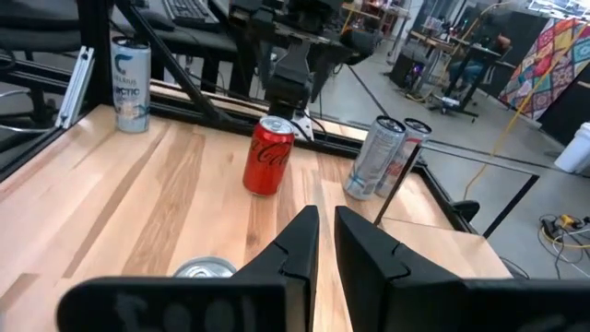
Q1. Compare the depth of the surface at column 560, row 56 and the surface at column 258, row 22. Which is farther? Return JSON.
A1. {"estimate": "surface at column 560, row 56"}

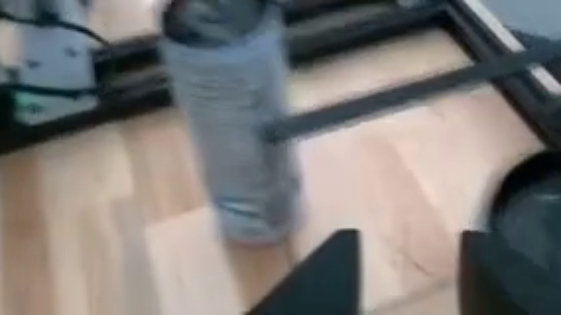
Q2. Compare the depth of the surface at column 176, row 67 and the surface at column 117, row 152. Which is farther? Return JSON.
A2. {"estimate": "surface at column 117, row 152"}

